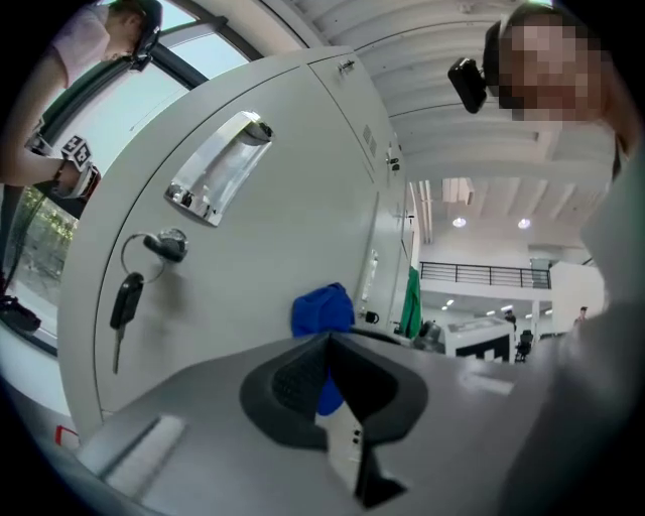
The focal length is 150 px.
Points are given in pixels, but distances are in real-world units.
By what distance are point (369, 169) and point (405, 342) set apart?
330mm

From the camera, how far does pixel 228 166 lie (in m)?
0.095

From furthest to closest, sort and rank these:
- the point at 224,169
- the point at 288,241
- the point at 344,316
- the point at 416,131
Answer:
the point at 416,131
the point at 344,316
the point at 288,241
the point at 224,169

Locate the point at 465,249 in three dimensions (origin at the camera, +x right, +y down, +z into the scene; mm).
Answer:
(5083, -320, 4343)

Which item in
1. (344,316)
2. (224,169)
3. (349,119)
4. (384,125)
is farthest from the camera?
(384,125)

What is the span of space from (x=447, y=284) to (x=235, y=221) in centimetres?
671.8

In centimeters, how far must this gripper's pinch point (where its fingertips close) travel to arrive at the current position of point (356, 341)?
2.2

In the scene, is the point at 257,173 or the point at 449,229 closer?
the point at 257,173

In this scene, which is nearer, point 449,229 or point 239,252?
point 239,252

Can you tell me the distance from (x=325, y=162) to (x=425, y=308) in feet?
24.344

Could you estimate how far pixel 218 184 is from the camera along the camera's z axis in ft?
0.302

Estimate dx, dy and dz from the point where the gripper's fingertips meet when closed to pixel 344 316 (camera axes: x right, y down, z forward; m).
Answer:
(0.017, 0.020, 0.071)

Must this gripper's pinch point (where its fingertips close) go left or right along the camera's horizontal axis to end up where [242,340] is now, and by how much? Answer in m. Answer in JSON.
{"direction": "left", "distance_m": 0.079}

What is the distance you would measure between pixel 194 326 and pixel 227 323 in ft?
0.085

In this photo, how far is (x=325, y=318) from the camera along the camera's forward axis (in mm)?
173

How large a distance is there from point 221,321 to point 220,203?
9.0cm

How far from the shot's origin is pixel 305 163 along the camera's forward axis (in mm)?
160

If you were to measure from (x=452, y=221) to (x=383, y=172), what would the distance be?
6008 mm

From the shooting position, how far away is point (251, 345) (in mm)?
120

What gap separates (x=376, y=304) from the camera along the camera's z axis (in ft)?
1.172

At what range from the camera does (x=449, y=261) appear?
4.713m

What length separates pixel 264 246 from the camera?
0.423 ft

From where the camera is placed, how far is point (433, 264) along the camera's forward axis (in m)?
5.179

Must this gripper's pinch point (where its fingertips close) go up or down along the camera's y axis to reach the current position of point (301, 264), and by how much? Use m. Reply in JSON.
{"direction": "up", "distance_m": 0.046}

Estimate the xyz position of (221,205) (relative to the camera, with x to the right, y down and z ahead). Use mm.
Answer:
(-76, -39, 96)

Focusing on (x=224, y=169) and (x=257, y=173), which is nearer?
(x=224, y=169)

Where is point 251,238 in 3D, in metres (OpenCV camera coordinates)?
(-0.061, -0.017, 0.119)
